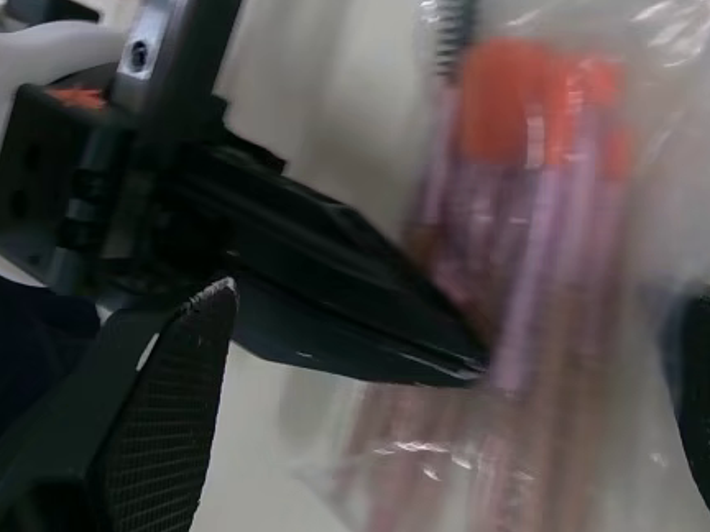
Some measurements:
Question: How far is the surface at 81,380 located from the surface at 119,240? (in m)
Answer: 0.063 m

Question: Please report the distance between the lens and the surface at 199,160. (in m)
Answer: 0.127 m

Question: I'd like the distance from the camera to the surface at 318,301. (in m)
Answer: 0.117 m

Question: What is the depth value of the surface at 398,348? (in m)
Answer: 0.111 m

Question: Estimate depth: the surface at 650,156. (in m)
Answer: 0.098 m

